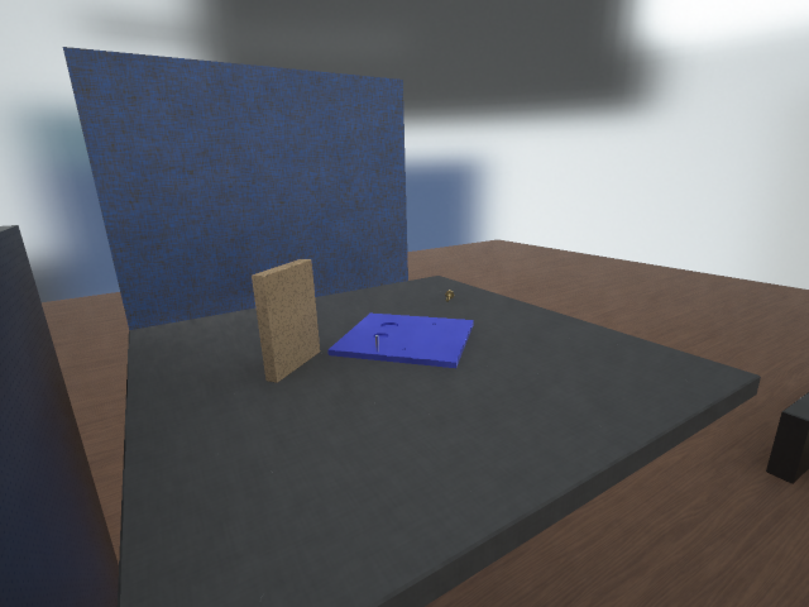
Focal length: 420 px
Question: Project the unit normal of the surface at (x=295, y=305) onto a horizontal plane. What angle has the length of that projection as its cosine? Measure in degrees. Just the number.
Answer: 0

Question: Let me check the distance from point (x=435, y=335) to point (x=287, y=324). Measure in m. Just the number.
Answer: 0.239

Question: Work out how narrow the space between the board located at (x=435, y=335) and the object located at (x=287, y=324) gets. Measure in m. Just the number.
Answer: 0.018

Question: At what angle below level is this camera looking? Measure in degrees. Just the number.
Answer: 17

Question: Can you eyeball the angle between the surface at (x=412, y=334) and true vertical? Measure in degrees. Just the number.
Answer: 90

